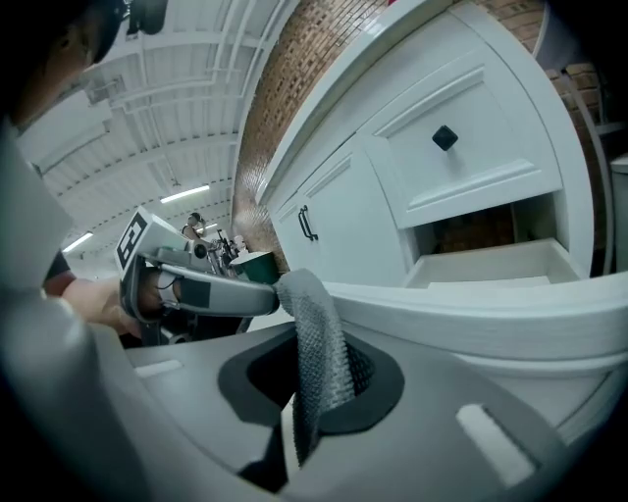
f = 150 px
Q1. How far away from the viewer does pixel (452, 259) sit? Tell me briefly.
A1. The z-distance from the camera to pixel (452, 259) is 222 millimetres.

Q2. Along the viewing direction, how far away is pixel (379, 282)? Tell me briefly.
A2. Pixel (379, 282) sits 360 millimetres from the camera.

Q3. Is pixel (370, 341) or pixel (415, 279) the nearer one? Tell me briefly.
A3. In the comparison between pixel (370, 341) and pixel (415, 279), the closer to the camera is pixel (370, 341).

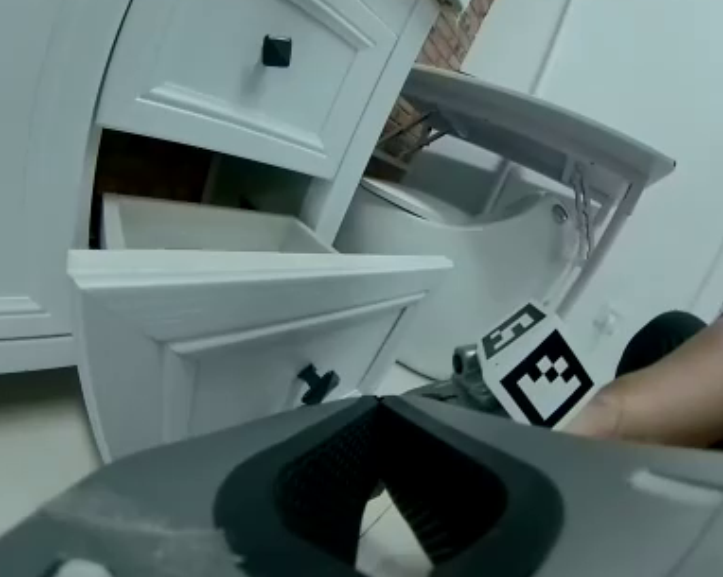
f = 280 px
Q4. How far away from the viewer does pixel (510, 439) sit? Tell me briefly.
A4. The z-distance from the camera to pixel (510, 439) is 68 millimetres.

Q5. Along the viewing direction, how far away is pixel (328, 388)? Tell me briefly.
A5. Pixel (328, 388) sits 207 millimetres from the camera.

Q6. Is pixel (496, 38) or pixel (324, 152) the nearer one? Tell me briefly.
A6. In the comparison between pixel (496, 38) and pixel (324, 152), the closer to the camera is pixel (324, 152).

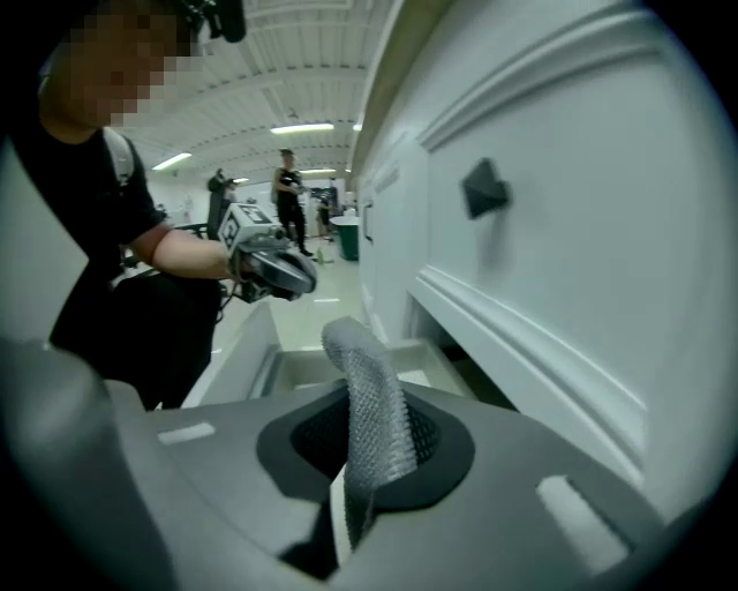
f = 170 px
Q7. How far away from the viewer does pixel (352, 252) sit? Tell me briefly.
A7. The z-distance from the camera to pixel (352, 252) is 2565 millimetres.

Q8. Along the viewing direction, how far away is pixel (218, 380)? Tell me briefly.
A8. Pixel (218, 380) sits 106 millimetres from the camera.

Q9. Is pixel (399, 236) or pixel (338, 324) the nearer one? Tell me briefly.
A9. In the comparison between pixel (399, 236) and pixel (338, 324), the closer to the camera is pixel (338, 324).

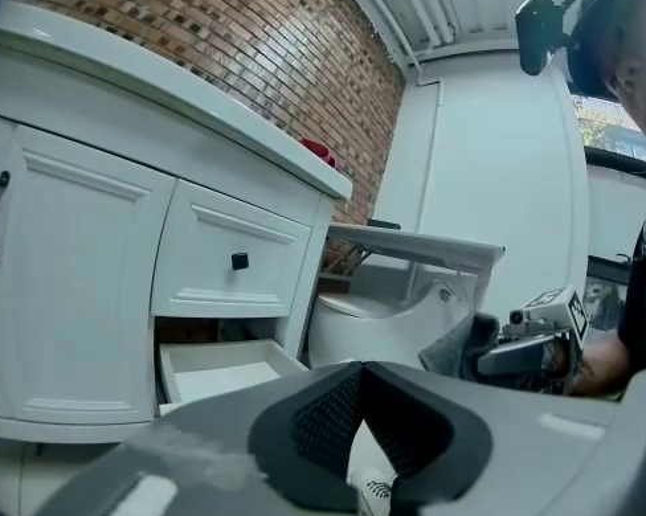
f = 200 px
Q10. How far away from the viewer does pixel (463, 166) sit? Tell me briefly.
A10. The z-distance from the camera to pixel (463, 166) is 1017 millimetres.

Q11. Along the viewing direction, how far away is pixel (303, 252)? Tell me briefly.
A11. Pixel (303, 252) sits 478 millimetres from the camera.

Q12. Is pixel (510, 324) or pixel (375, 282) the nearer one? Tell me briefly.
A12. In the comparison between pixel (510, 324) and pixel (375, 282), the closer to the camera is pixel (510, 324).

